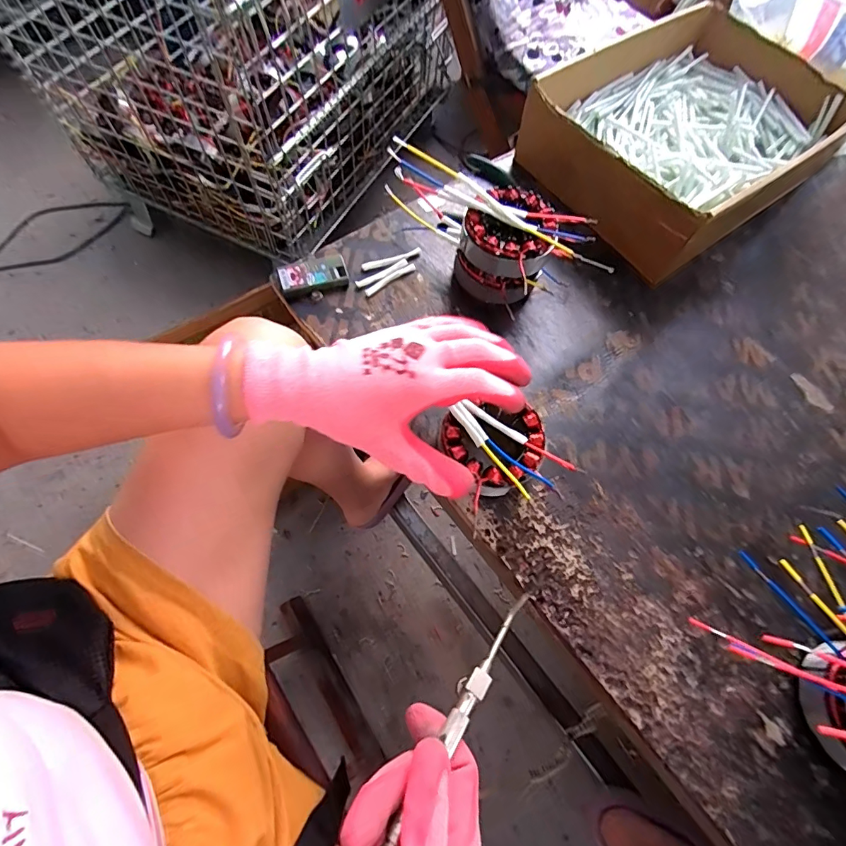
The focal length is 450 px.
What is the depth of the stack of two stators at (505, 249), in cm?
44.4
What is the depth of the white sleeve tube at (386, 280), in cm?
46.8
